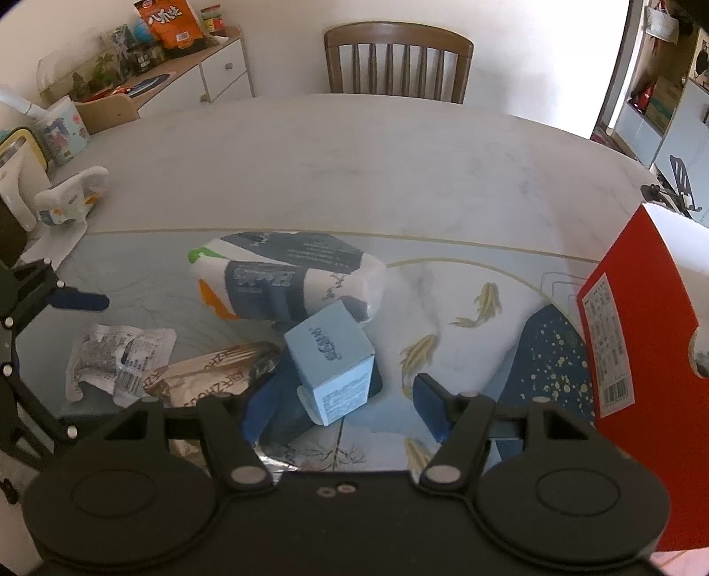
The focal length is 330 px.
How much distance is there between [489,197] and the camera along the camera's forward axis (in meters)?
0.297

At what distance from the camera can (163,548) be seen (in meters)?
0.034

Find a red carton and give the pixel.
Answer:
(638, 354)

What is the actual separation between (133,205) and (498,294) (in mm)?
395

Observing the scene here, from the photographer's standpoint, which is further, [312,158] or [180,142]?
[180,142]

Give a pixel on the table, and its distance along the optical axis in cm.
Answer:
[399,168], 32.2 cm

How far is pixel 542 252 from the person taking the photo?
10.15 inches

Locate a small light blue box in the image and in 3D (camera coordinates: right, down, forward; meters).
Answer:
(332, 359), at (-0.006, 0.024, 0.136)

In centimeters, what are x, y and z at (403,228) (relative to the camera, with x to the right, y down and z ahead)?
(4.8, -6.3, 27.4)

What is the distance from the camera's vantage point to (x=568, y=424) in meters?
0.069

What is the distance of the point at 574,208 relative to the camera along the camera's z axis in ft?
0.955

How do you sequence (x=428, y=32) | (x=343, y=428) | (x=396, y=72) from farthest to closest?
(x=396, y=72) → (x=428, y=32) → (x=343, y=428)

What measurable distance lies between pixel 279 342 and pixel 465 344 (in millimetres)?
127

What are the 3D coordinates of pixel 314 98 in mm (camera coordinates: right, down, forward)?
(-50, -311, 432)

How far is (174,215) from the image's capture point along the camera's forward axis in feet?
0.990

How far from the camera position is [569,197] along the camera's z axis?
0.301m

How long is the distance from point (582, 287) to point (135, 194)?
48.4cm

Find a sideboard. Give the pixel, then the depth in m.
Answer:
(177, 75), 0.566 m

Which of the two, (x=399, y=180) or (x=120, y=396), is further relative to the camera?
(x=399, y=180)

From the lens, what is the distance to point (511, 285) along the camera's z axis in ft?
0.788

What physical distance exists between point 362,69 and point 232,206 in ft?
2.930

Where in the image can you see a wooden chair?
[399, 33]
